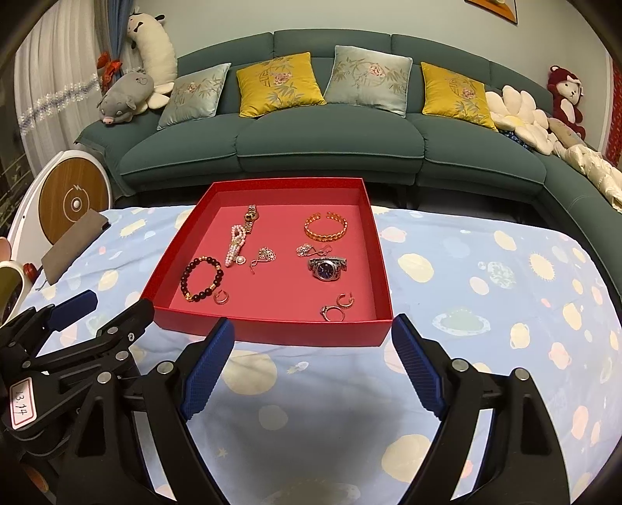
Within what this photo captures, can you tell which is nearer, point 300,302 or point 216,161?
point 300,302

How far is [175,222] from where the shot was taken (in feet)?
1.191

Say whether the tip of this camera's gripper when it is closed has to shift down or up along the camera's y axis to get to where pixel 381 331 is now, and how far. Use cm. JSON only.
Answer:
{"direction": "down", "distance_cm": 2.8}

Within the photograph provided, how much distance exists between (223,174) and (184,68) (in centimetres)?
109.0

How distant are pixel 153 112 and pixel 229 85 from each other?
0.499 m

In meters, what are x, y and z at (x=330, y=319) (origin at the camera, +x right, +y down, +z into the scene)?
(0.019, 0.067, 0.231)

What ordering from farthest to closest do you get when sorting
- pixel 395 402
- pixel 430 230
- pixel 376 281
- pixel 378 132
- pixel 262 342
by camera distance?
pixel 378 132
pixel 430 230
pixel 376 281
pixel 262 342
pixel 395 402

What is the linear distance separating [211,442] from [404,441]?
0.524ft

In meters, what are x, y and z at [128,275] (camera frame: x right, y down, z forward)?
(-0.272, 0.035, 0.280)

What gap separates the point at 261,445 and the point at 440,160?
3.017ft

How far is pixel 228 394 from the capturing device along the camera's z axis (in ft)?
0.577

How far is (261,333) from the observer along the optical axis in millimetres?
194

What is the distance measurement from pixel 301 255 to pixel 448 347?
0.201 meters

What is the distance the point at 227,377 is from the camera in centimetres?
18.8

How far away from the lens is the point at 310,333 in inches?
7.42

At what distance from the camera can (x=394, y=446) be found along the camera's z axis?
0.136m

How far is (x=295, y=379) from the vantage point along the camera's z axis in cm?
18.7

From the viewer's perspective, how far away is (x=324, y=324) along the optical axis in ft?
0.578

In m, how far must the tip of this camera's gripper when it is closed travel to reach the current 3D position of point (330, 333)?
0.067

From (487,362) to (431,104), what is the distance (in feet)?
3.916

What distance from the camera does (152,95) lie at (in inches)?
38.52

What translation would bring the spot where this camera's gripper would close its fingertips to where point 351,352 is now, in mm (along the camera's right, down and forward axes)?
(36, 56, 74)

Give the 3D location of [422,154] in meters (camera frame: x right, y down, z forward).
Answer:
(0.404, -0.355, 0.748)

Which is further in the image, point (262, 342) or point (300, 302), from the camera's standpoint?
point (300, 302)

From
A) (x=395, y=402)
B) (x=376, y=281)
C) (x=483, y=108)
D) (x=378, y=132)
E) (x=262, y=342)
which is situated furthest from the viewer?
(x=483, y=108)

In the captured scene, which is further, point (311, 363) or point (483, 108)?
point (483, 108)

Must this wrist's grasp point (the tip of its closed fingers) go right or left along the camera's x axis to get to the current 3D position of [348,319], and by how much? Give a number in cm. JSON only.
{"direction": "right", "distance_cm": 3.6}
